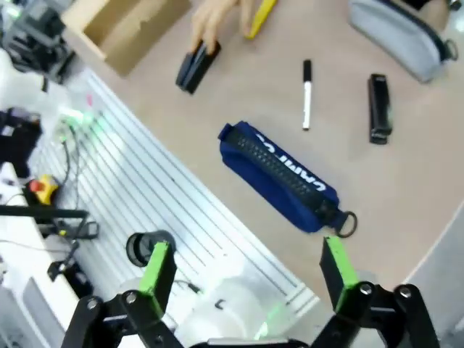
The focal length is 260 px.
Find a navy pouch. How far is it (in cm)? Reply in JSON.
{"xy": [279, 174], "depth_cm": 36.2}
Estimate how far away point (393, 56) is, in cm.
40.6
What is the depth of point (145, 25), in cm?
49.7
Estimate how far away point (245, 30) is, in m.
0.465
